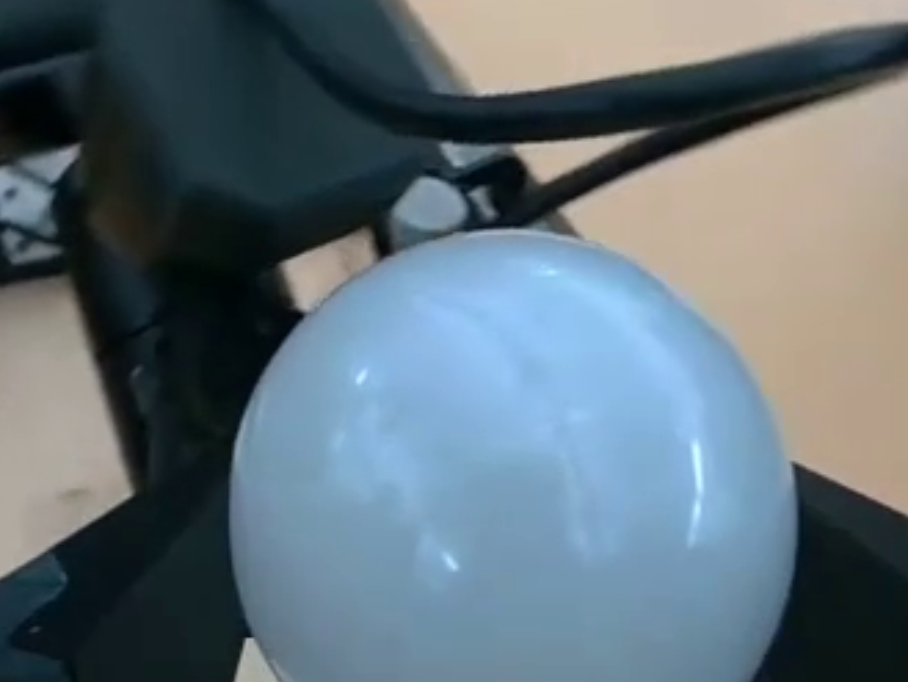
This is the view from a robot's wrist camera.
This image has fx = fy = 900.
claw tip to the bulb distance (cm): 2.9
